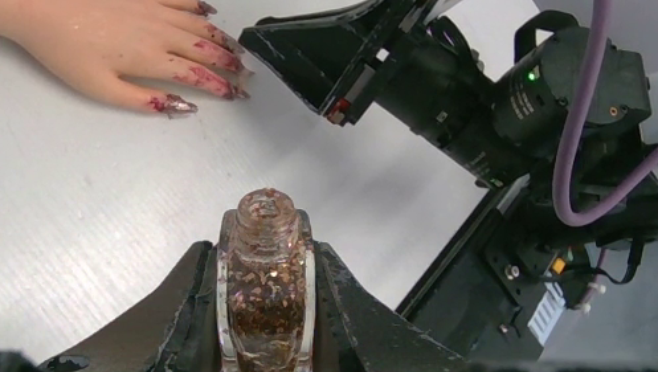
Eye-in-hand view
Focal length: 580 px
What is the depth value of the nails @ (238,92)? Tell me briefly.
Somewhere near 44 cm.
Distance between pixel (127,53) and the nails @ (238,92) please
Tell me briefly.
Best guess: 10 cm.
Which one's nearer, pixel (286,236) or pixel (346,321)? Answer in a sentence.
That would be pixel (346,321).
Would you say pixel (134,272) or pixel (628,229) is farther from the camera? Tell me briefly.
pixel (628,229)
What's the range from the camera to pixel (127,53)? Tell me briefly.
Around 36 cm.
